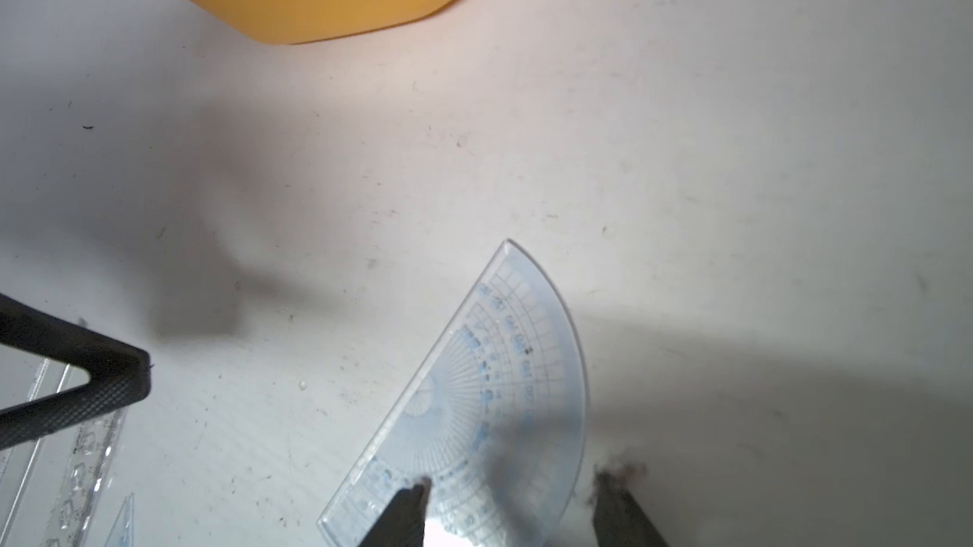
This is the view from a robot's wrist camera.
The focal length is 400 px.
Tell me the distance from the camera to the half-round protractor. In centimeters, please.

~11.5 centimeters

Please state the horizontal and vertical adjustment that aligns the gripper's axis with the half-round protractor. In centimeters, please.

Left 0.7 centimeters, up 0.1 centimeters

